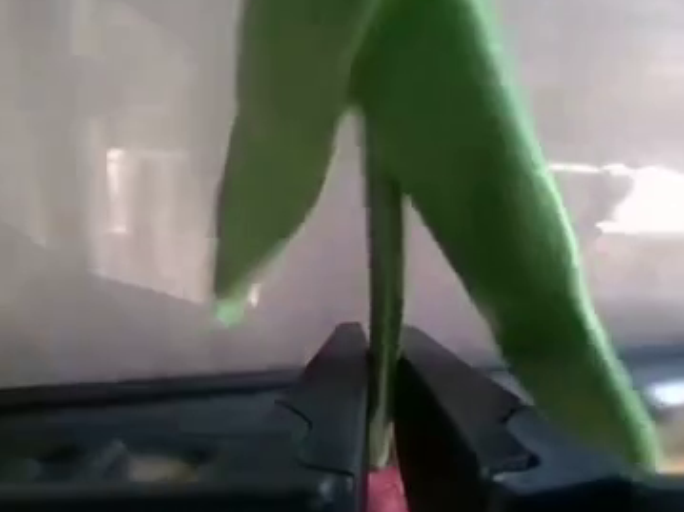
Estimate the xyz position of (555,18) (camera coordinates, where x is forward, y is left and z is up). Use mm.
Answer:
(109, -38, 42)

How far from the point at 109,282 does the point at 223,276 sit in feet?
0.080

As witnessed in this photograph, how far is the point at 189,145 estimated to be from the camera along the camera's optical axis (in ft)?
0.363

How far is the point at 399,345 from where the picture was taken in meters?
0.094

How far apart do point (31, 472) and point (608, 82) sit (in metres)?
0.155

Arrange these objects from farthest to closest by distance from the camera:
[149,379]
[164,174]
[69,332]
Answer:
[149,379], [69,332], [164,174]

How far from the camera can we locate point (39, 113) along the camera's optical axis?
0.324 ft

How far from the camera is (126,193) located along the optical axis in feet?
0.376

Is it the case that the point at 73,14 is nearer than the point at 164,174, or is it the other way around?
the point at 73,14

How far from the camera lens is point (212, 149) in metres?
0.112

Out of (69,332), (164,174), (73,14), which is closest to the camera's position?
(73,14)

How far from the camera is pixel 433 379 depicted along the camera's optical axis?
82 millimetres

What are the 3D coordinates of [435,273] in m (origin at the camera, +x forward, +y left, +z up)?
(0.159, -0.024, -0.004)

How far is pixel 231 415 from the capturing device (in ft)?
0.540

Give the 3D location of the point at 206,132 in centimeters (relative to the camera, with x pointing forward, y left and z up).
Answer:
(10.9, 2.4, 2.2)

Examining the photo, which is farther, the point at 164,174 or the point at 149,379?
the point at 149,379

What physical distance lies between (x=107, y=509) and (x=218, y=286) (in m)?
0.108

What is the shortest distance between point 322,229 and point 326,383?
6.1 centimetres

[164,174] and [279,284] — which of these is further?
[279,284]

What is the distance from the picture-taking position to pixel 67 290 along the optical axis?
5.12 inches

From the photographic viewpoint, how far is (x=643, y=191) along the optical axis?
15.3 cm

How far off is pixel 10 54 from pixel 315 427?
0.235 ft
